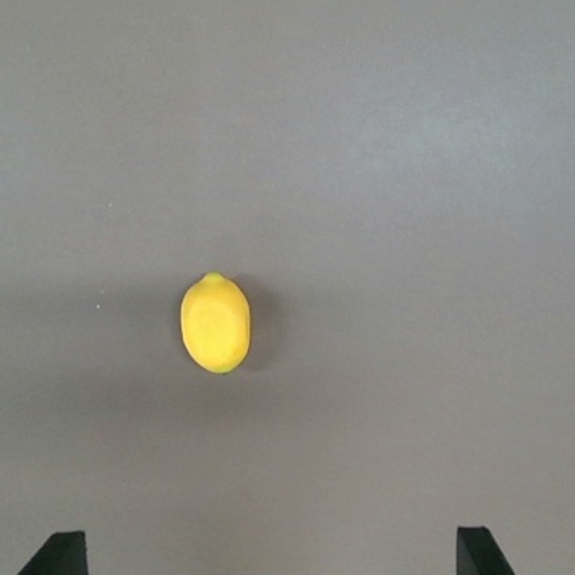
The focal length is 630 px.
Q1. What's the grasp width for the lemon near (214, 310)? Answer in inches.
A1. 2.4 in

